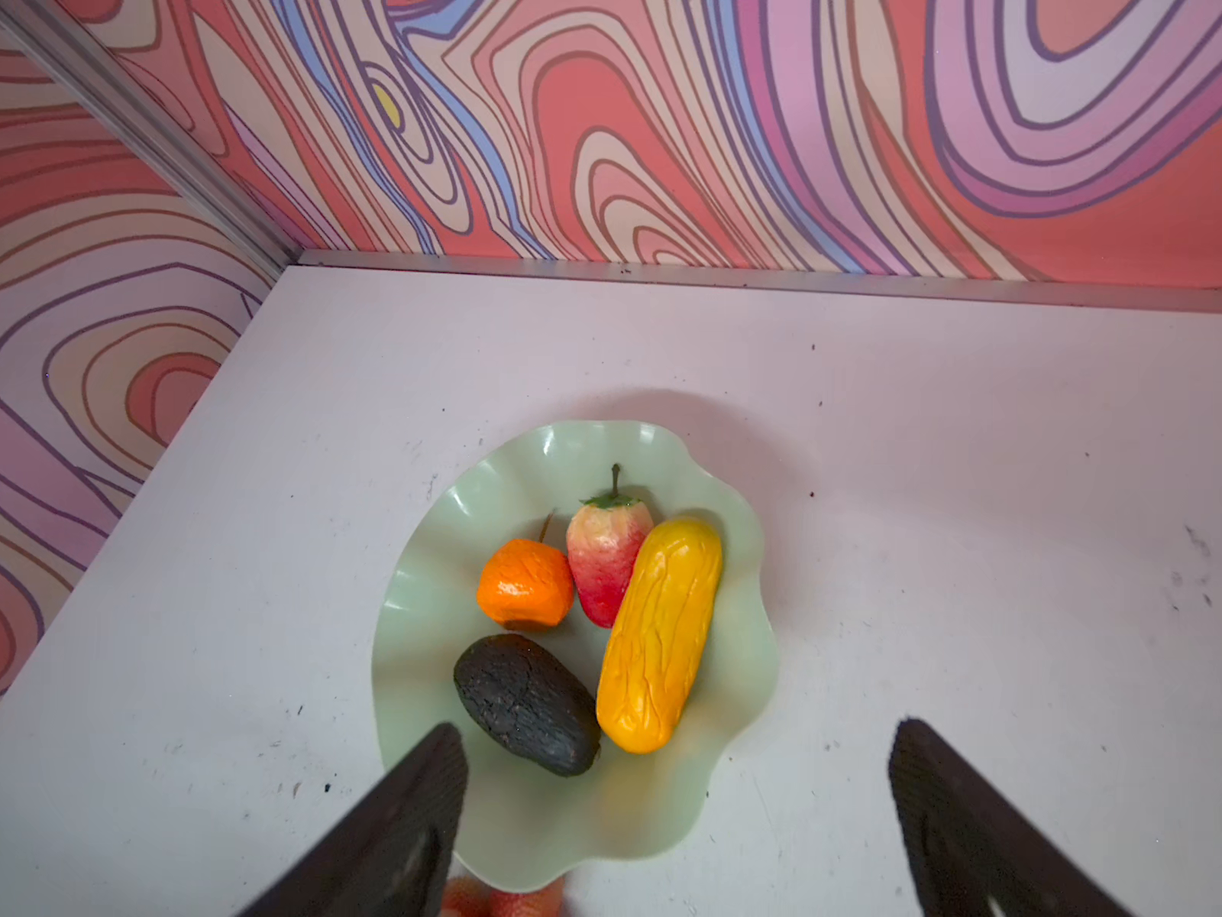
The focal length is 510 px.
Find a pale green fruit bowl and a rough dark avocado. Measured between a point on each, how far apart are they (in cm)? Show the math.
Pale green fruit bowl: at (539, 823), depth ~ 25.8 cm
Rough dark avocado: at (528, 701), depth ~ 27.7 cm
Gap in the image plane ~ 5.0 cm
Depth gap = 27.7 - 25.8 = 1.9 cm
Straight-line distance = sqrt(gap in the image plane**2 + depth gap**2) = sqrt(5.0**2 + 1.9**2) = 5.3 cm
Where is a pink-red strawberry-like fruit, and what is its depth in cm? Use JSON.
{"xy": [610, 526], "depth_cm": 30.6}
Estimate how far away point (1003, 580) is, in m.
0.298
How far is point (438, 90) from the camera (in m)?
0.412
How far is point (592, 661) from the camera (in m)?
0.328
